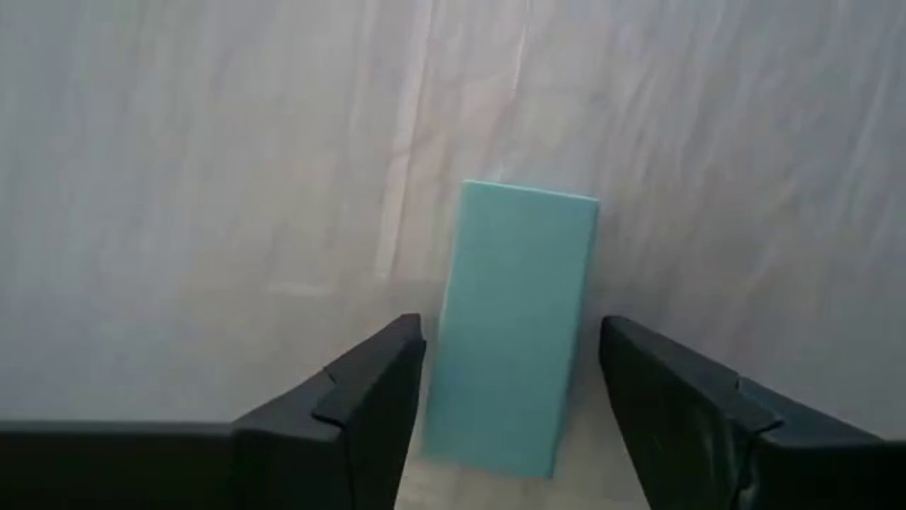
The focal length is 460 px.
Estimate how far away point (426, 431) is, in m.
0.095
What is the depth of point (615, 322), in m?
0.098
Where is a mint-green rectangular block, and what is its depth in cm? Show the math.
Position in the image: (524, 227)
Edge pixels: (486, 467), (531, 190)
Apparent size = sqrt((531 - 486)**2 + (467 - 190)**2) = 281 px
Real size ~ 5.7 cm
Depth = focal length * real size / apparent size = 460 * 5.7 / 281 = 9.3 cm
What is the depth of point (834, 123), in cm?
10.4
